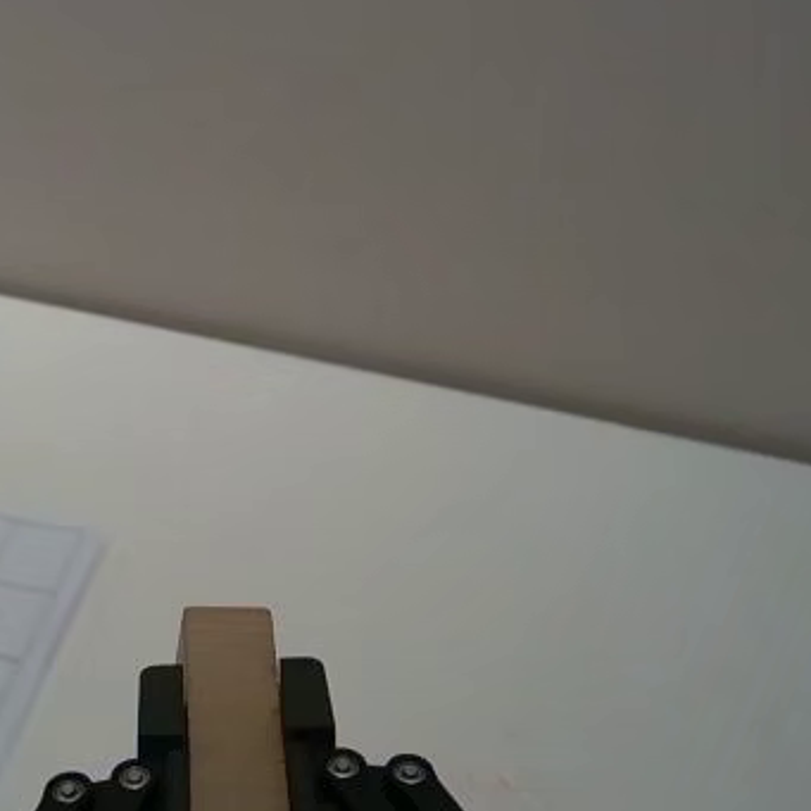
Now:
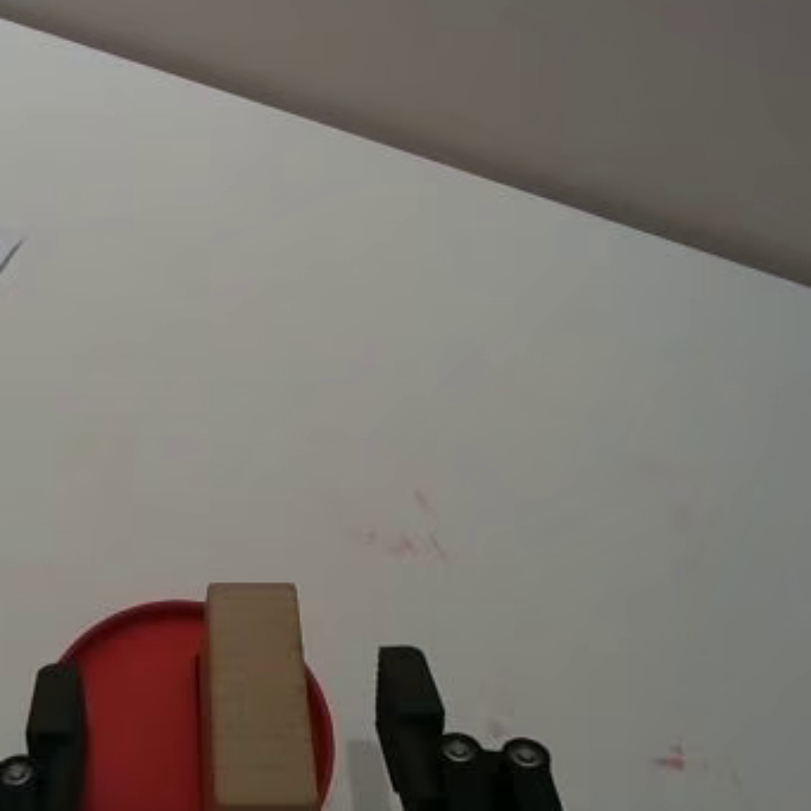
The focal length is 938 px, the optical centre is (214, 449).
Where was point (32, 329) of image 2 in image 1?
[127, 631]
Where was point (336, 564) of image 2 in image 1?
out of view
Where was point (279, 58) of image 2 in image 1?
[322, 327]
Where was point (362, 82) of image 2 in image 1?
[401, 342]
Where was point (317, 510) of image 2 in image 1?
hidden
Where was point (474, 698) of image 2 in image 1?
out of view
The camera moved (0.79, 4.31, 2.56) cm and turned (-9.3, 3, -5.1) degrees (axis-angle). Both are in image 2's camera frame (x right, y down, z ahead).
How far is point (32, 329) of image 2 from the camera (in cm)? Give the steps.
In image 1: (127, 631)
Lens distortion: small
Without the rotation = (127, 631) rotated by (9.3, -3, 5.1) degrees = (70, 467)
Disparity in y = 467 - 329 = 138 px
Pixels from centre = 467 - 449 = 18 px
Depth = (focal length * move down - pixels from centre * move ahead) / disparity = (938 * 4.31 - 18 * 2.56) / 138 = (4042.78 - 46.08) / 138 = 3996.7 / 138 = 29.0 cm
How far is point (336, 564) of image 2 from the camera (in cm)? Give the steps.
In image 1: out of view, so can't triangulate
Depth by eye ~ 25.7 cm
